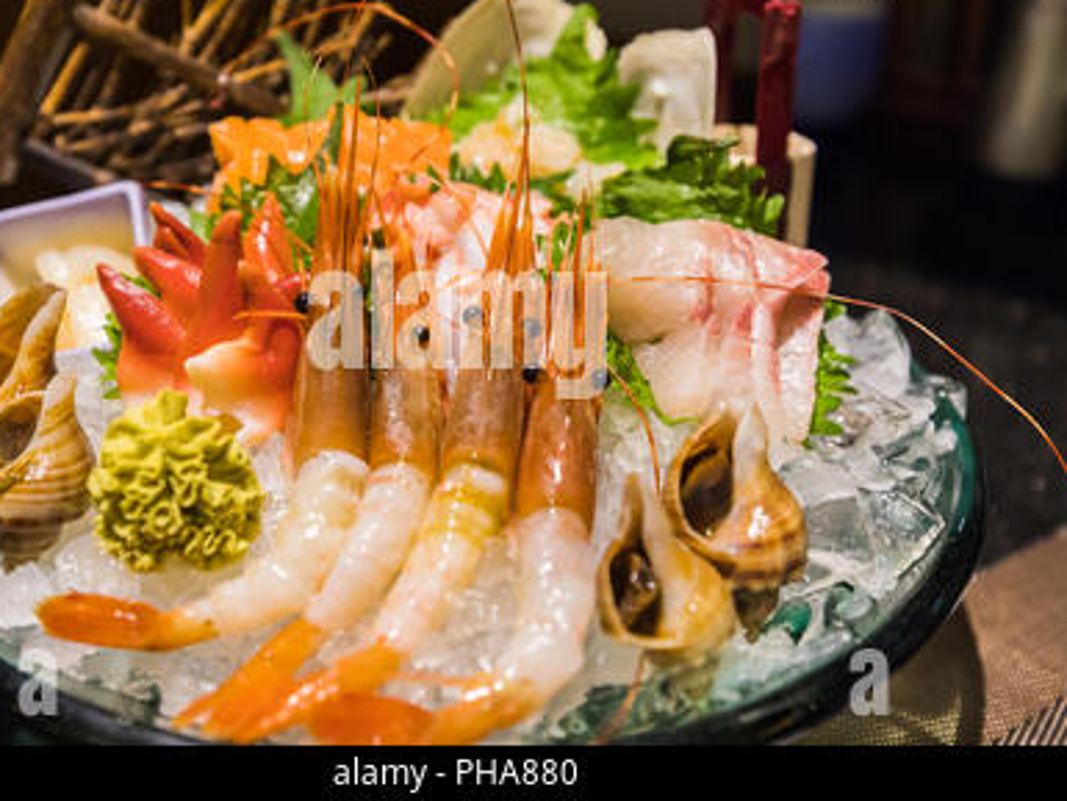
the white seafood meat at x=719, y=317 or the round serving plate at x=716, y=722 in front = round serving plate
